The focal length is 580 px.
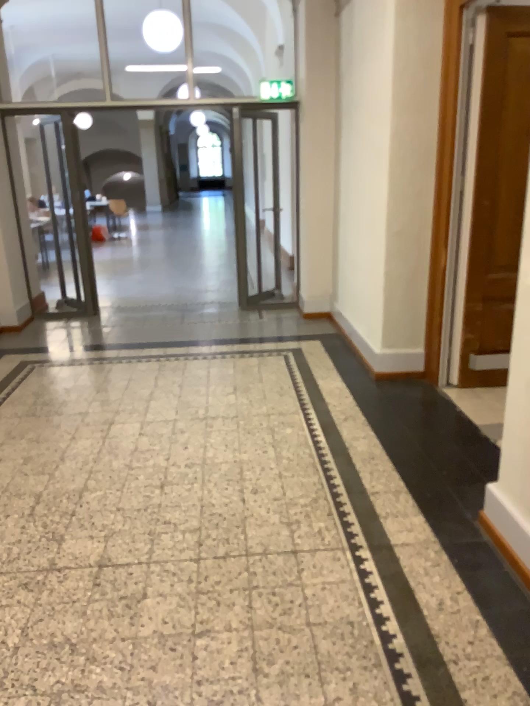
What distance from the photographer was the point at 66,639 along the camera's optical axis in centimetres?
199

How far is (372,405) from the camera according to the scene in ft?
12.6

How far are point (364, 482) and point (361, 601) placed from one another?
0.84 metres

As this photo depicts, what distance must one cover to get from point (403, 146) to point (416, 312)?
1.14 metres

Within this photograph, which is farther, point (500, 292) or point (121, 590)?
point (500, 292)

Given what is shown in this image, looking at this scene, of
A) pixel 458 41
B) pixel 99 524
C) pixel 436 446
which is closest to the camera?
pixel 99 524

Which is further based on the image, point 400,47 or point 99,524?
point 400,47

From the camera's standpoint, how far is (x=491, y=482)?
8.87 feet

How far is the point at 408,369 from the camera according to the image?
4.26m

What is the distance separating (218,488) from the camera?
2910mm

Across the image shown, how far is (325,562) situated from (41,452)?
183 centimetres

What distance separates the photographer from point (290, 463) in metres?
3.13

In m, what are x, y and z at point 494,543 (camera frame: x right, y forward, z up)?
(0.95, 2.39, -0.82)

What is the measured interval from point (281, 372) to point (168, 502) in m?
1.86

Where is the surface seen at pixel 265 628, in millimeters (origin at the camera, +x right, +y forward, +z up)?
(4, 2020, -989)

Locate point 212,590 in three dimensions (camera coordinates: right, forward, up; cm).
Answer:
(-20, 220, -93)

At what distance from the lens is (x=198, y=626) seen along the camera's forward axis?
204 cm

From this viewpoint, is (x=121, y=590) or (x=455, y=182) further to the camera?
(x=455, y=182)

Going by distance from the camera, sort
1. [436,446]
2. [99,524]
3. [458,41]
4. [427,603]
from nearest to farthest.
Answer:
1. [427,603]
2. [99,524]
3. [436,446]
4. [458,41]

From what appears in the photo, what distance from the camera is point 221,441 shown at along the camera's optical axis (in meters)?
3.41

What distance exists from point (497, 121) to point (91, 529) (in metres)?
3.28

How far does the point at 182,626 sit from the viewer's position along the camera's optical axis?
204 centimetres

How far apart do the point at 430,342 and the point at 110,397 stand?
2300 millimetres
